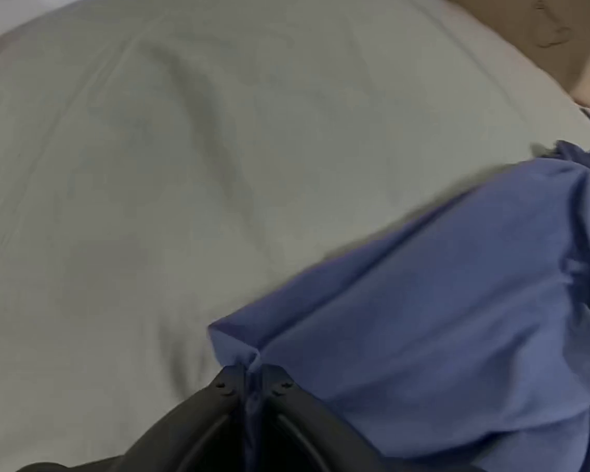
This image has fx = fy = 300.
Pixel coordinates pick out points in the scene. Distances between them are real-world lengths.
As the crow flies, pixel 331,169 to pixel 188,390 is 15 cm.
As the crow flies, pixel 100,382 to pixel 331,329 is 12 cm.
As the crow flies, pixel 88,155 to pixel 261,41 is 22 cm.
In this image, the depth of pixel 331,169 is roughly 18 cm.
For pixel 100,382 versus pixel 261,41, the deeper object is pixel 261,41.
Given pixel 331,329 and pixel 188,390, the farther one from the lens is pixel 331,329.
